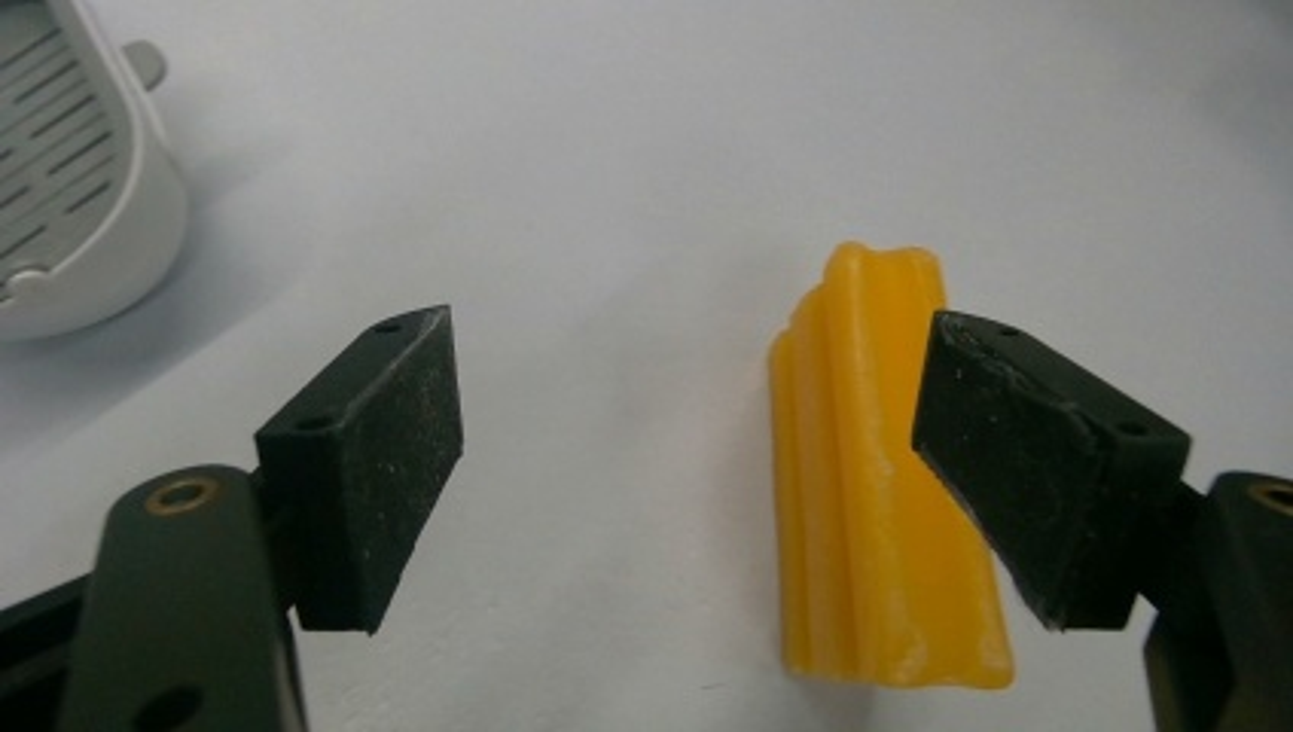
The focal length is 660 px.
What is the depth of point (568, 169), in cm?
26.0
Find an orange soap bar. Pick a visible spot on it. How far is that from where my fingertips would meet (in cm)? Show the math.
Where the fingertips would meet: at (676, 337), depth ≈ 10.8 cm
Orange soap bar: at (891, 608), depth ≈ 14.2 cm
Forward = object depth - fingertip depth = 14.2 - 10.8 = 3.4 cm
Right of the fingertips ≈ 4.8 cm
Down from the fingertips ≈ 5.7 cm
Distance = √(forward² + right² + down²) = √(3.4² + 4.8² + 5.7²) = 8.2 cm
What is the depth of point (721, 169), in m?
0.27
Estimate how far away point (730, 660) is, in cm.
19.4
